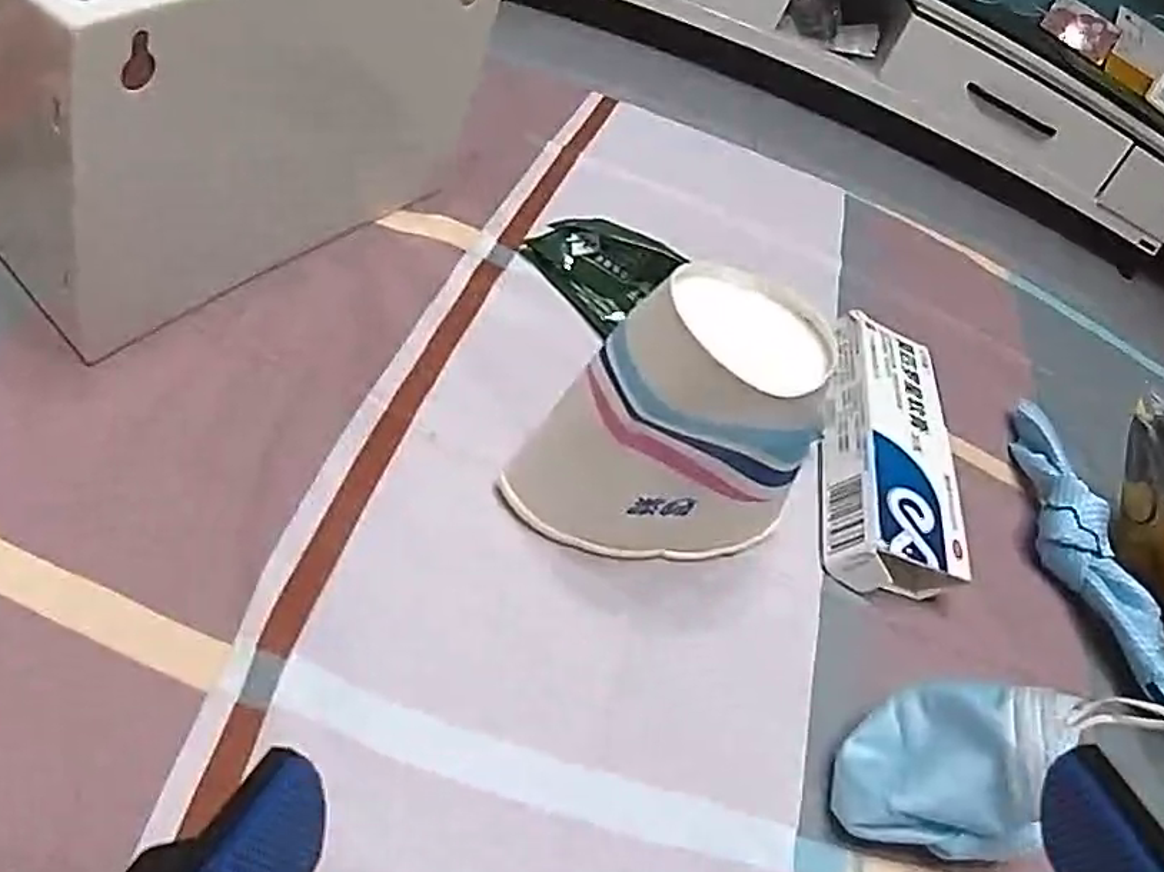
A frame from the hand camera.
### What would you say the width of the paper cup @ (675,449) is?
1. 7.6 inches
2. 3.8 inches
2.

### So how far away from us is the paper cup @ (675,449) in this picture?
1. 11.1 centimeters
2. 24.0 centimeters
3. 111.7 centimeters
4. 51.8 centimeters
2.

